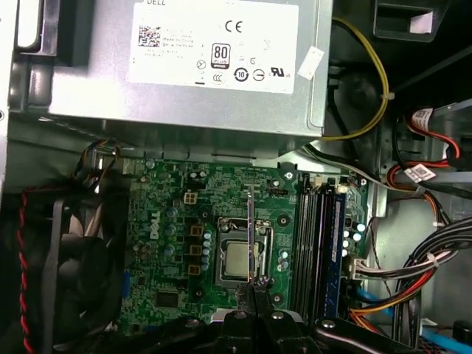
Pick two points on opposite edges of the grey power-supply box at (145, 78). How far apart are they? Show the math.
Real size ≈ 13.8 cm
Edges: (32, 78), (327, 78)
Size in pixels = 327 − 32 = 295 px
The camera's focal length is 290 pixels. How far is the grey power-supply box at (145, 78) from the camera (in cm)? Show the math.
Depth = focal length × real size / size in pixels = 290 × 13.8 / 295 = 13.6 cm
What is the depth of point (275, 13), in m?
0.14
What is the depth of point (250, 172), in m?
0.28
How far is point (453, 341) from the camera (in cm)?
24.4
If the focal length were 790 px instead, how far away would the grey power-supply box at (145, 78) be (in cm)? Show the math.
Depth = focal length × real size / size in pixels = 790 × 13.8 / 295 = 37.0 cm
